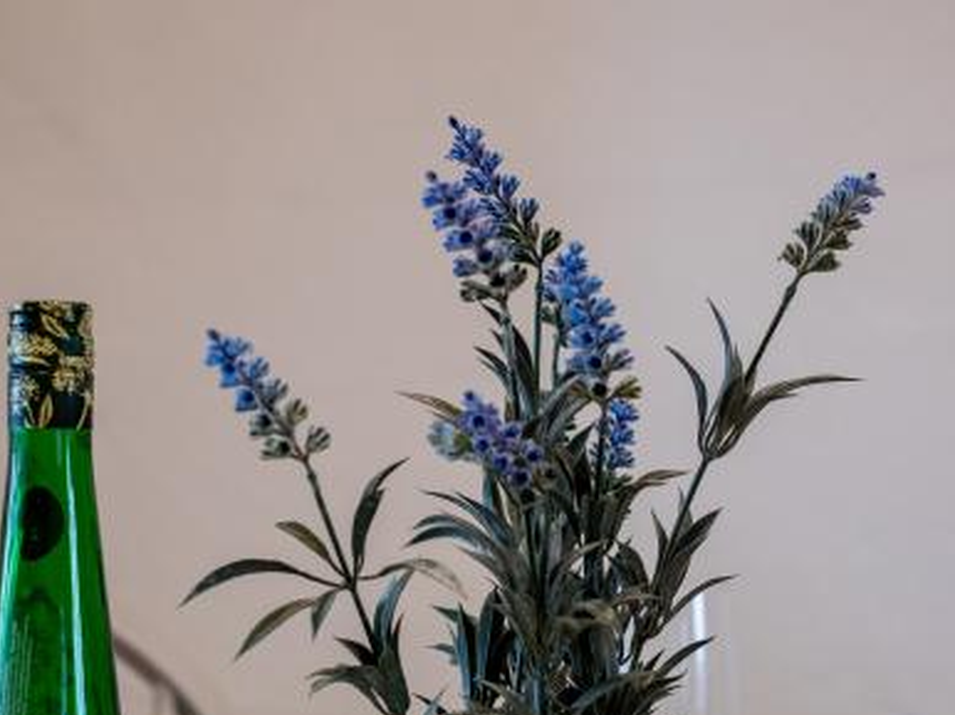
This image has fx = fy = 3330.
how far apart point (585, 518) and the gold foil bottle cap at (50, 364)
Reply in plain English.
It comes to 174 mm.
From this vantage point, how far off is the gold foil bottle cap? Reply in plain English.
Roughly 1023 mm from the viewpoint.
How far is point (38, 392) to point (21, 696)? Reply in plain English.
Roughly 94 mm in a straight line.
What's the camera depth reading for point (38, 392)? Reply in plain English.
It's roughly 1026 mm from the lens.
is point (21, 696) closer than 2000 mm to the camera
yes
